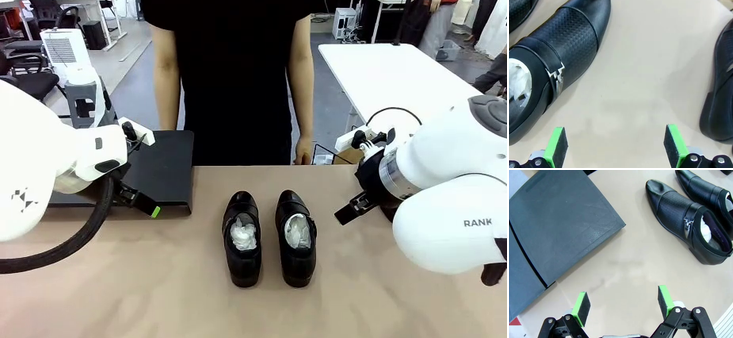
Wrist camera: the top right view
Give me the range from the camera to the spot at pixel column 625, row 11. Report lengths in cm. 29.4 cm
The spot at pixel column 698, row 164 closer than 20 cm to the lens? yes
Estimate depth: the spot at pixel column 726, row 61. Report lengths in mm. 271 mm
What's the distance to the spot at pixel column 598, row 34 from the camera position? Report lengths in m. 0.252 m
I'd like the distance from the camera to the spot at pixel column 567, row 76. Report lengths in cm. 21.8 cm
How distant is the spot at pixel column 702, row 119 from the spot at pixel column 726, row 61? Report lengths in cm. 10.6 cm
